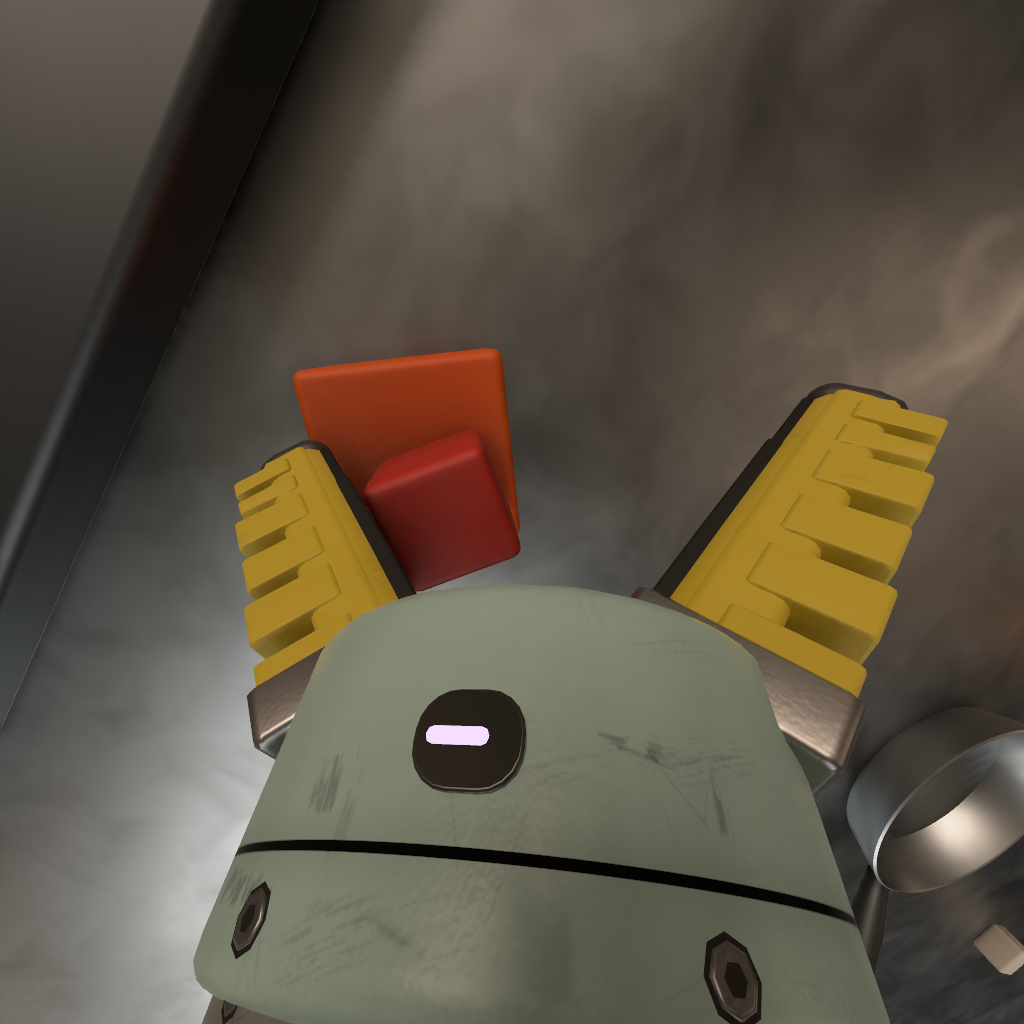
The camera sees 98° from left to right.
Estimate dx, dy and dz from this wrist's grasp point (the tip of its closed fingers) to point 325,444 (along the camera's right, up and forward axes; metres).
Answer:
(-0.065, 0.007, 0.012)

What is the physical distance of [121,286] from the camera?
117mm

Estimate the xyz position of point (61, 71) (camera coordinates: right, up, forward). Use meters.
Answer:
(-0.103, 0.100, 0.100)

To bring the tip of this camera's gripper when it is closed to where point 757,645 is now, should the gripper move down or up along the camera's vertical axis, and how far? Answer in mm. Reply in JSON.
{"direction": "down", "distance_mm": 30}

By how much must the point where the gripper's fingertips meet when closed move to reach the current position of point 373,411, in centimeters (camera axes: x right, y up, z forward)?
(-5.0, 1.6, 1.0)

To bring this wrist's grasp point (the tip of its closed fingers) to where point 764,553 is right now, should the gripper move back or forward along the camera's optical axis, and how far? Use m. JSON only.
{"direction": "back", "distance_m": 0.052}

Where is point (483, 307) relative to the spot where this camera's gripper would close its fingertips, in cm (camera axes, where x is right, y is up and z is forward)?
(-2.1, 6.7, 5.4)

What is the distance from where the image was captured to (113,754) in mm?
203

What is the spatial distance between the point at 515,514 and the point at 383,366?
5.9cm

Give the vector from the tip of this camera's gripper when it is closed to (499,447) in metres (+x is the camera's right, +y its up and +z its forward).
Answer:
(-0.014, 0.007, 0.017)

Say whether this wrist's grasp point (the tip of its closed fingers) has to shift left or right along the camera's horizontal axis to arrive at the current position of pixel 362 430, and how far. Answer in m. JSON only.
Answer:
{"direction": "left", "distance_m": 0.054}

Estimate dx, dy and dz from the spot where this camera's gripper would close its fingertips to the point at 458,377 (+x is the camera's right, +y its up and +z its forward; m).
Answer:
(-0.025, 0.026, 0.009)

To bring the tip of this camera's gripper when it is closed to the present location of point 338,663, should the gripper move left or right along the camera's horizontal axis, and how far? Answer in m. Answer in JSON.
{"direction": "left", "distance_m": 0.030}

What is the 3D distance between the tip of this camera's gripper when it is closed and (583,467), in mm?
88

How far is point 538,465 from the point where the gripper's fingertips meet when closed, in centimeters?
8.0

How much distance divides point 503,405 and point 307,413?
0.056 metres

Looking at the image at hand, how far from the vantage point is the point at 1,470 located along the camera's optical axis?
0.405 feet

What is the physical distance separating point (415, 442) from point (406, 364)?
0.073 feet

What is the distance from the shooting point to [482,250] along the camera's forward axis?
164mm

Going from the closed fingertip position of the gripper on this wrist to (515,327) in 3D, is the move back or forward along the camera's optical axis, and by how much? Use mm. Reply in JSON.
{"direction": "forward", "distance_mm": 58}
